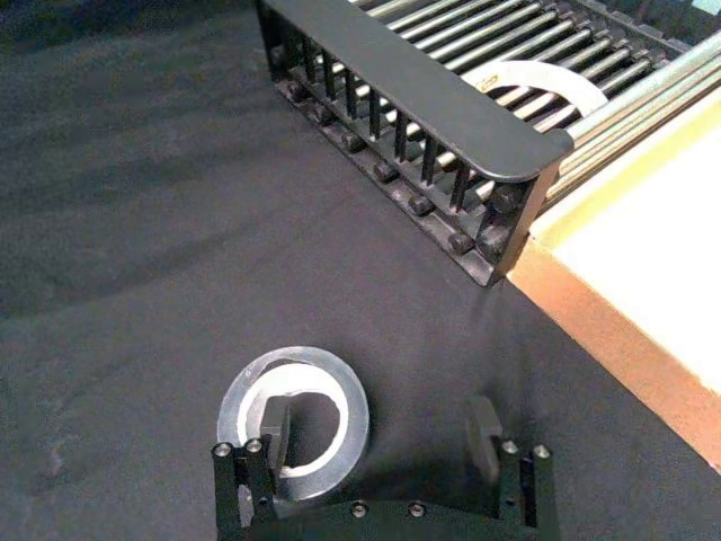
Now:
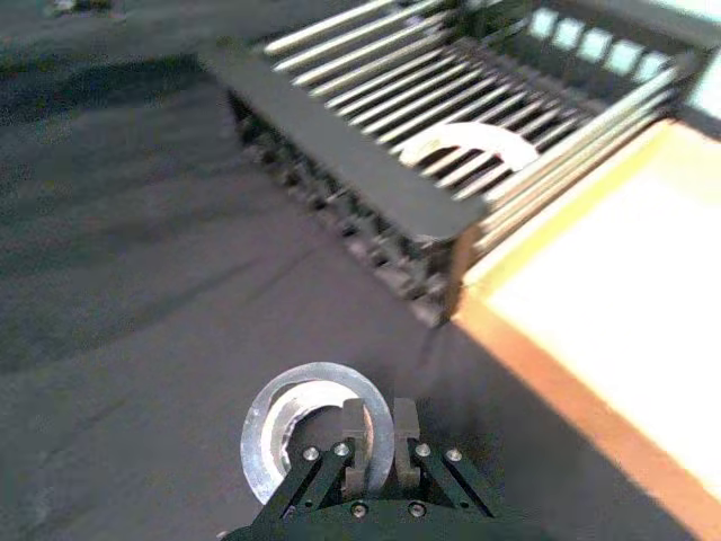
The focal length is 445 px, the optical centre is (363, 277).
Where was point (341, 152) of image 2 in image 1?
[395, 74]
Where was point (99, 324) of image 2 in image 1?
[115, 267]
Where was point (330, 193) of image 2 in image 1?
[370, 133]
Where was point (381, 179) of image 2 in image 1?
[443, 106]
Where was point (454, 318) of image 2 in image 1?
[511, 275]
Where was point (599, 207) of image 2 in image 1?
[677, 161]
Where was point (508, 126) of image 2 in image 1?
[571, 67]
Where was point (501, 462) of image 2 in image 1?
[560, 441]
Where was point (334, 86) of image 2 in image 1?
[376, 14]
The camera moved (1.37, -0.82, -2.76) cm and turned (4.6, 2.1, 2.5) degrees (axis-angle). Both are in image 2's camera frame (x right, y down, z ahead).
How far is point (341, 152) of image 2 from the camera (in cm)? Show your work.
Match in image 1: (395, 74)
Lens distortion: small
With the camera's turn undone = (395, 74) rotated by (-4.6, -2.1, -2.5) degrees = (370, 115)
Disparity in y = 115 - 152 = -37 px
Pixels from centre = 115 - 277 = -162 px
Depth = (focal length * move down - pixels from centre * move ahead) / disparity = (445 * (-0.82) - (-162) * (-2.76)) / (-37) = (-364.9 - 447.12) / (-37) = -812.02 / (-37) = 21.9 cm
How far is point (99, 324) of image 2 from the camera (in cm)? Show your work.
Match in image 1: (115, 267)
Lens distortion: small
With the camera's turn undone = (115, 267) rotated by (-4.6, -2.1, -2.5) degrees = (93, 314)
Disparity in y = 314 - 324 = -10 px
Pixels from centre = 314 - 277 = 37 px
Depth = (focal length * move down - pixels from centre * move ahead) / disparity = (445 * (-0.82) - 37 * (-2.76)) / (-10) = (-364.9 - (-102.12)) / (-10) = -262.78 / (-10) = 26.3 cm
